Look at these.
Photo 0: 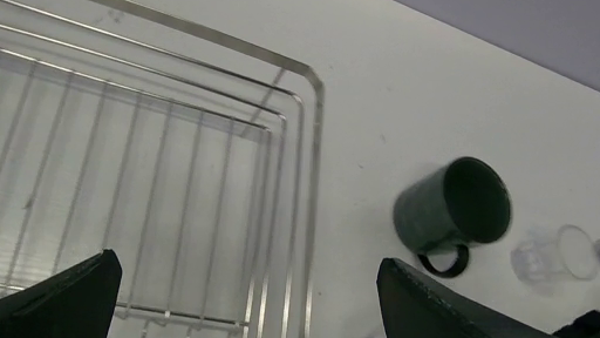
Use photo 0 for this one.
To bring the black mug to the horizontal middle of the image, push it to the left.
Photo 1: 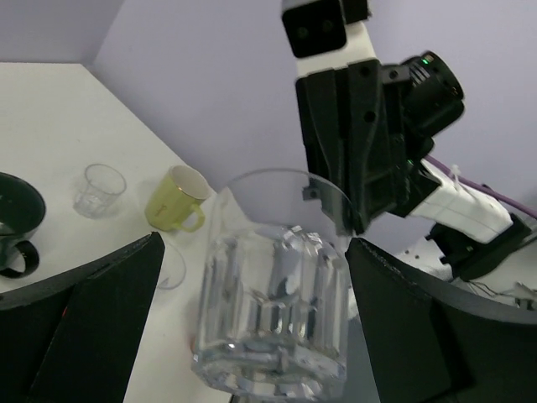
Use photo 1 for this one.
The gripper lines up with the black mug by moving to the left.
